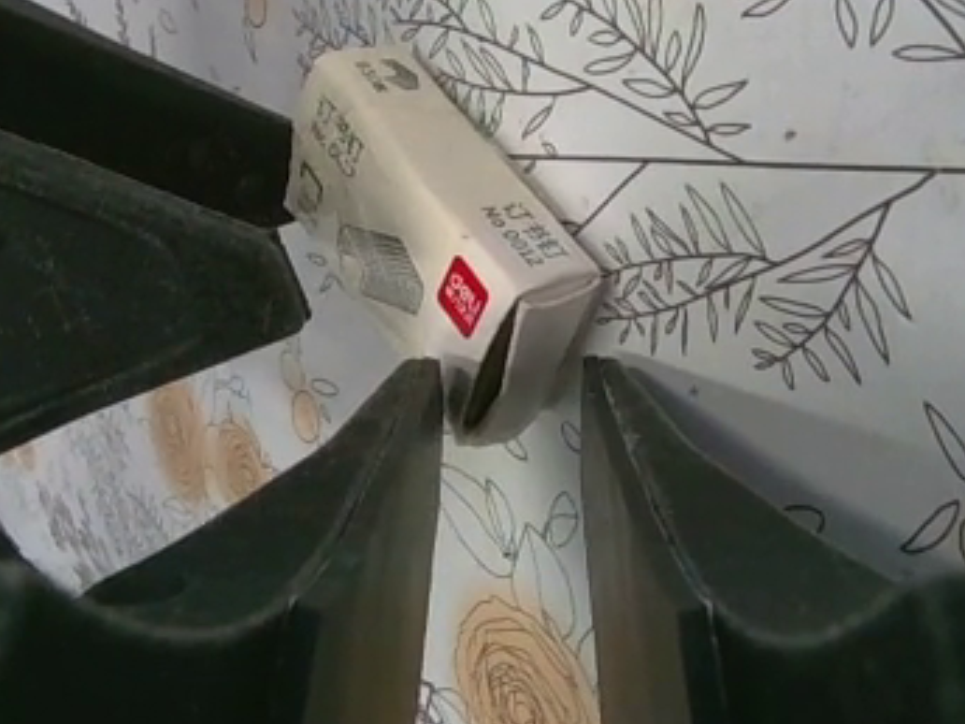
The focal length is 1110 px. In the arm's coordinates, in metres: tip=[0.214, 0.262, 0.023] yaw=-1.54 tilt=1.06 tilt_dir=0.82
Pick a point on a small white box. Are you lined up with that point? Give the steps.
Small white box: at (467, 267)
Where the gripper would land if lowered straight down: (509, 387)
Gap right in the image ≈ -0.003 m
Gap up in the image ≈ 0.017 m
Image right, in the arm's axes = (cos(yaw), sin(yaw)) = (cos(-1.54), sin(-1.54)) = (0.031, -1.000)
Image up, in the arm's axes = (-sin(yaw), cos(yaw)) = (1.000, 0.031)
Move = gap right * image right + gap up * image up = -0.003 * (0.031, -1.000) + 0.017 * (1.000, 0.031) = (0.017, 0.004) m
Target = tip + move = (0.214, 0.262) + (0.017, 0.004) = (0.231, 0.266) m
Distance to move = sqrt(0.017^2 + 0.004^2) = 0.017 m
Lined up (within 0.02 m)? 0.017 < 0.02, so yes
